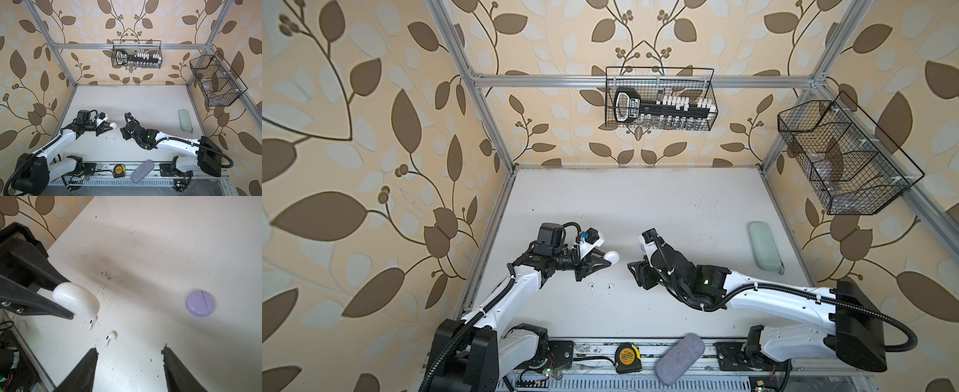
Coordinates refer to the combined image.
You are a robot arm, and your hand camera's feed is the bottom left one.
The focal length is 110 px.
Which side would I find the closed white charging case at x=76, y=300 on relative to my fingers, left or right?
left

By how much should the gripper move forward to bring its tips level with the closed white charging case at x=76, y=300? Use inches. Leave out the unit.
1.2

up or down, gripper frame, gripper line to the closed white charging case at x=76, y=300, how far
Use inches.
up: 1.3

